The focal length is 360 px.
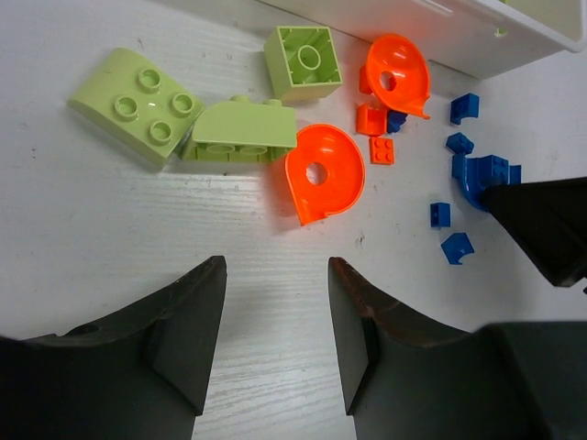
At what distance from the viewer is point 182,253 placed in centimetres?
16.9

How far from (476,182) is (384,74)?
0.095m

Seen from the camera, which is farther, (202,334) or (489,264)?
(489,264)

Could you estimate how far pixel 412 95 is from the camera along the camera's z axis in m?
0.223

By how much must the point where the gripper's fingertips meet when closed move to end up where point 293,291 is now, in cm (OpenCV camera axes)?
(0.4, 1.9, 4.2)

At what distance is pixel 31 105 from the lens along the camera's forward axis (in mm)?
148

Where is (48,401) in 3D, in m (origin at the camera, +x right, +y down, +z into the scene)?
(-0.033, 0.023, 0.047)

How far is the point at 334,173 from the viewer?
7.74 inches

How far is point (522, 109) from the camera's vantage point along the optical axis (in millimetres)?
292

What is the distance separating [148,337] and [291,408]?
139mm

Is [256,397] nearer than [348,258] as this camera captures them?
Yes

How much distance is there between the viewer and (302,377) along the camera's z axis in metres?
0.189

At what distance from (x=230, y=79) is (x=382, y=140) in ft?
0.316

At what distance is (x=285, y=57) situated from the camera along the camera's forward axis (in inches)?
6.86

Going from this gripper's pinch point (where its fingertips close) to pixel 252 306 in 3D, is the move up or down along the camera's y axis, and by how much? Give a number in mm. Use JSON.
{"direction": "down", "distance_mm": 25}

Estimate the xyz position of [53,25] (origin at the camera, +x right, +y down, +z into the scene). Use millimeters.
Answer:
(-105, -87, 154)

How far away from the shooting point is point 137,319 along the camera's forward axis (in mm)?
82

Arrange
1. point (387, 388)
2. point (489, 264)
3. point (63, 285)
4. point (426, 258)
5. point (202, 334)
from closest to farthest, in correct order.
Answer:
point (387, 388), point (202, 334), point (63, 285), point (426, 258), point (489, 264)

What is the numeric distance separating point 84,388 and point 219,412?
0.438 feet

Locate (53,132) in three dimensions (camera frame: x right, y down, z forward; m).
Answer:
(-0.103, -0.039, 0.151)

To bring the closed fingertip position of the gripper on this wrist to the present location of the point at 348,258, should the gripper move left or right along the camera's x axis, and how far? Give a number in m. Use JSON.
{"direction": "right", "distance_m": 0.036}

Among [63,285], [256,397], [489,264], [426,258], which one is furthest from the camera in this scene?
[489,264]

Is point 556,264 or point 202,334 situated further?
point 556,264

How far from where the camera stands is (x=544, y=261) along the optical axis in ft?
0.650

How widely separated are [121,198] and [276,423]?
13.3 centimetres

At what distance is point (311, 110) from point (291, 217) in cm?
6.4

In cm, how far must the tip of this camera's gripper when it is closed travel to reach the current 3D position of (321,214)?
4.5
